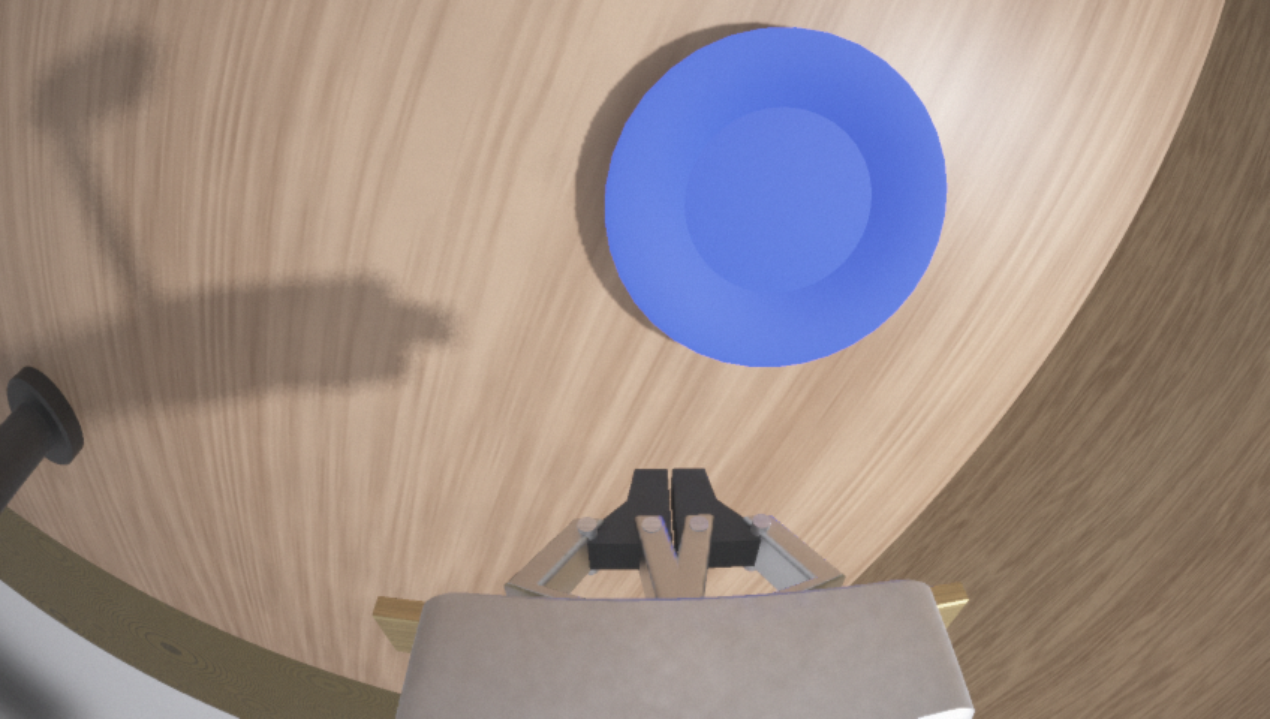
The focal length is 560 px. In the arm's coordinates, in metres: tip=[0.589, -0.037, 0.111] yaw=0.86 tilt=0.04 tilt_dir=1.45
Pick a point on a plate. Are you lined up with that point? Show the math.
Plate: at (775, 196)
Going straight down, the gripper lands at: (646, 302)
Gap right in the image ≈ 0.056 m
Gap up in the image ≈ 0.045 m
Image right, in the arm's axes = (cos(yaw), sin(yaw)) = (cos(0.86), sin(0.86)) = (0.652, 0.758)
Image up, in the arm's axes = (-sin(yaw), cos(yaw)) = (-0.758, 0.652)
Move = gap right * image right + gap up * image up = 0.056 * (0.652, 0.758) + 0.045 * (-0.758, 0.652) = (0.002, 0.072) m
New position = tip + move = (0.589, -0.037) + (0.002, 0.072) = (0.591, 0.035) m
Length of the move = sqrt(0.002^2 + 0.072^2) = 0.072 m
Lined up (within 0.02 m)? 0.072 >= 0.02, so no
